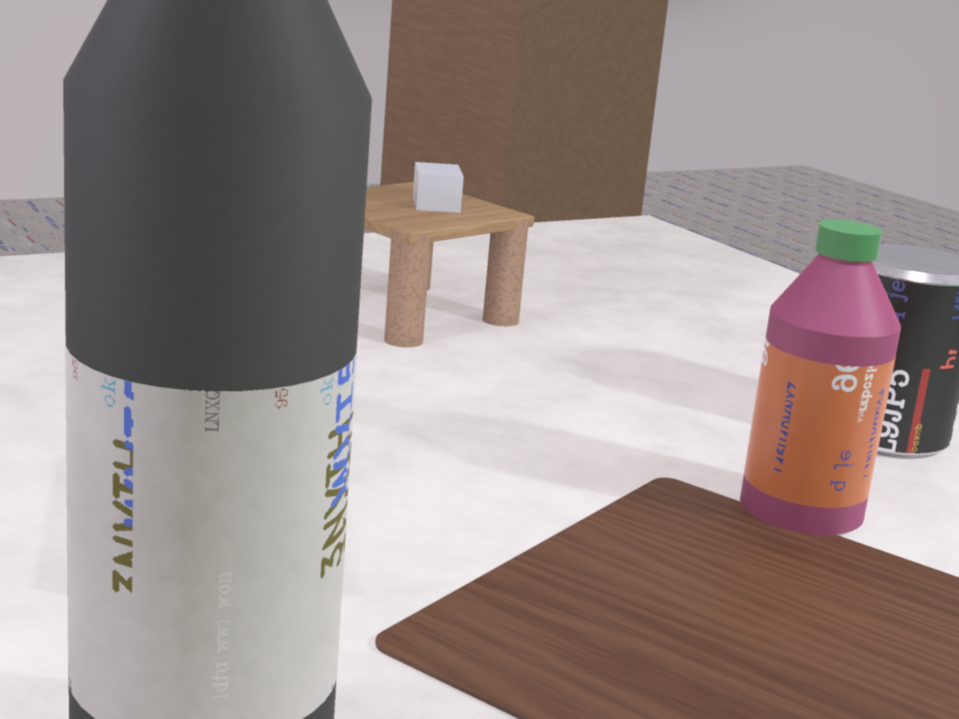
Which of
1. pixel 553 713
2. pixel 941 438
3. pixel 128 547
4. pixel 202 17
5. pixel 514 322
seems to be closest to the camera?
pixel 202 17

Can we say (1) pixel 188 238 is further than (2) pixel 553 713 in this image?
No

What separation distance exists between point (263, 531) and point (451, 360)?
502mm

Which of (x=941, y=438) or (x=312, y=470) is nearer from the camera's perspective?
(x=312, y=470)

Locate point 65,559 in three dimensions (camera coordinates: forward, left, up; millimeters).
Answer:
(621, 180, -87)

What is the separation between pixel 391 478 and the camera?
733mm

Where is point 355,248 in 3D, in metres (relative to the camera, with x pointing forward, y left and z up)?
(0.418, 0.036, 0.033)

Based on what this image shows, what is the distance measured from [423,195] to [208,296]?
584 millimetres

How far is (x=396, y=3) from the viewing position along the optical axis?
3.974m

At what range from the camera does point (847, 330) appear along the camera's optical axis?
0.674 m

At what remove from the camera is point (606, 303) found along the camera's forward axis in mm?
1069

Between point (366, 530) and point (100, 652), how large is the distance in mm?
247

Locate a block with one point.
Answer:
[438,187]

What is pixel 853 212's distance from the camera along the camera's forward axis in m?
5.842

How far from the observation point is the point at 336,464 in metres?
0.435

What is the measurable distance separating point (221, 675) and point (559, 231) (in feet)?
2.903

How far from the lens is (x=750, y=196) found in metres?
5.954

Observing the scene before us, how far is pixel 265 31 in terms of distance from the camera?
380 millimetres
